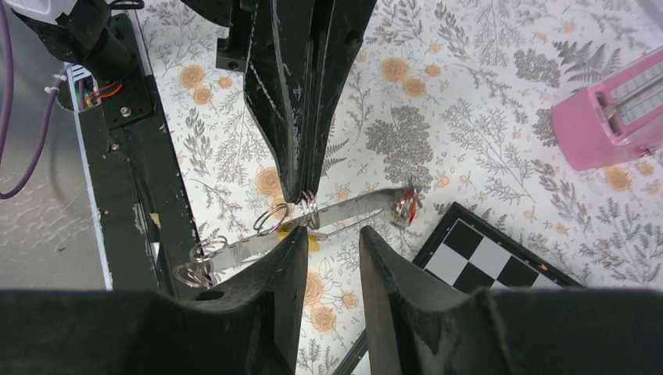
how much left or right till im lined up with the chessboard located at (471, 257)
(1) 6.2 in left
(2) 6.2 in right
2
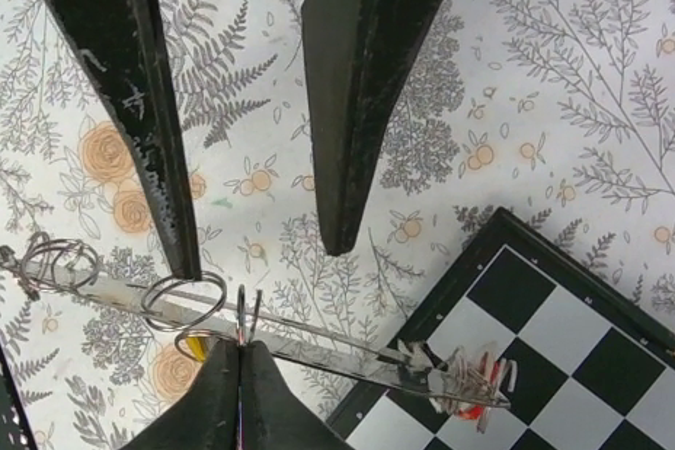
how much left or right till im lined up with the chessboard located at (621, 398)
(1) 8.0 in left
(2) 8.0 in right
2
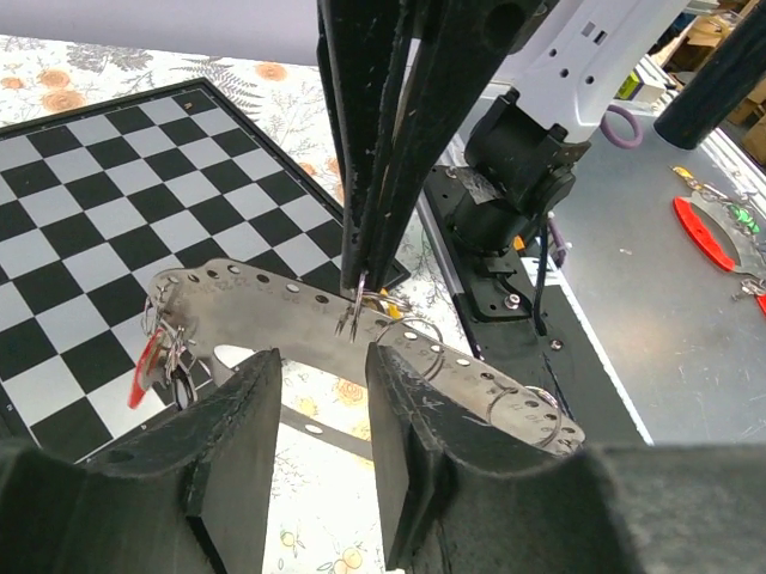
how much left or right till im lined up with the chessboard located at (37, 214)
(1) 8.9 in right
(2) 8.9 in left
2
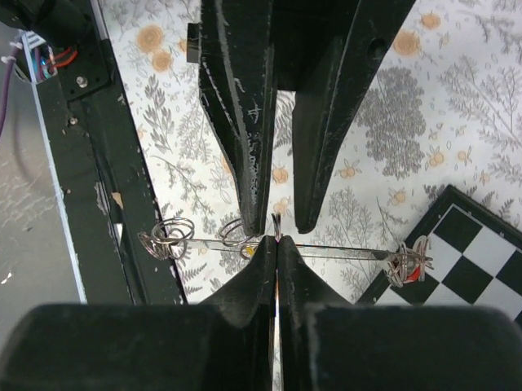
how much left or right till im lined up with the chessboard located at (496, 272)
(1) 8.3 in right
(2) 8.3 in left
1
